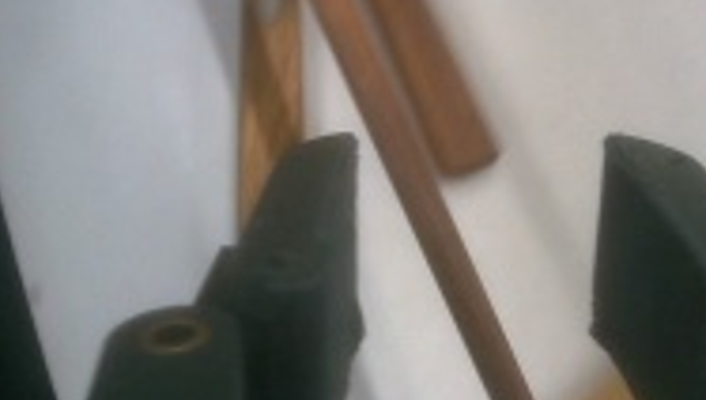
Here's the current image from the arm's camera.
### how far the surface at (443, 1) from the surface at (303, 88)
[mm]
42 millimeters.

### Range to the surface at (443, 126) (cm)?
19.1 centimeters.

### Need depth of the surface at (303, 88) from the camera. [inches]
8.0 inches.

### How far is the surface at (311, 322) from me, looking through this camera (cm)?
7.4 centimeters.

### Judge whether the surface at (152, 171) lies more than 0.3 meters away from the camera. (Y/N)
N.

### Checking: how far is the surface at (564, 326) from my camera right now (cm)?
19.6 centimeters.

